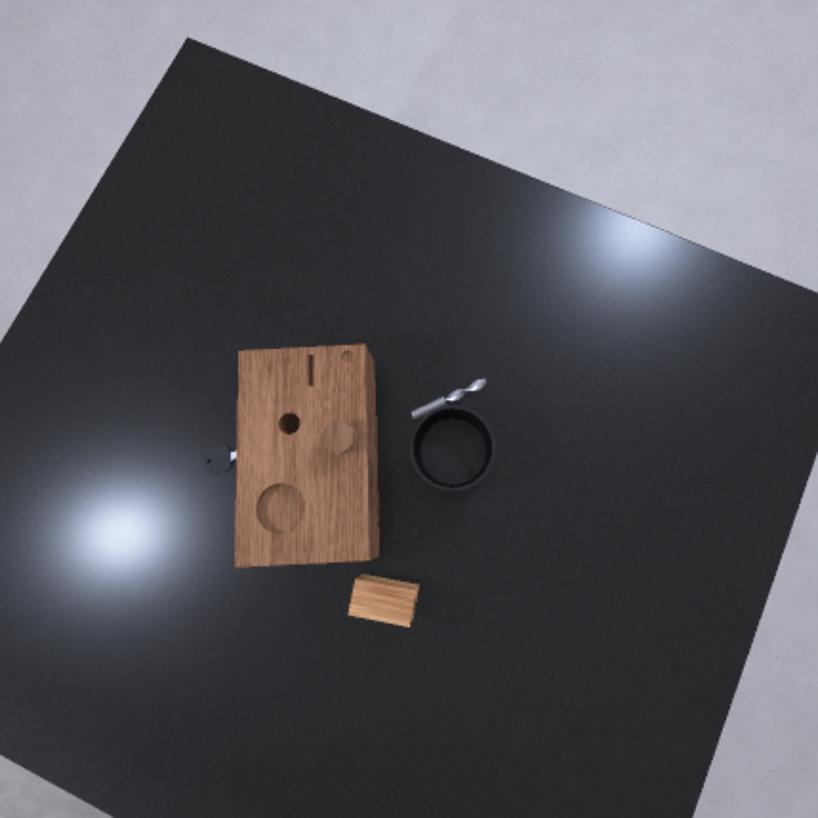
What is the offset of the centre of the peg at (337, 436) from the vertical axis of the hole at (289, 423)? 5.0 centimetres.
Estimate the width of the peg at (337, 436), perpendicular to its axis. 2.7 centimetres.
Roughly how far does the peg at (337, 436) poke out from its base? 2.3 centimetres.
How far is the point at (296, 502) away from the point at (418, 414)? 14.6 centimetres.
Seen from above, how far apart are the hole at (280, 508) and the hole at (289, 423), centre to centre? 7.4 centimetres.
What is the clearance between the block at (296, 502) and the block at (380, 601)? 1.6 centimetres.
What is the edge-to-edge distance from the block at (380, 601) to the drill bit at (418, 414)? 15.3 centimetres.
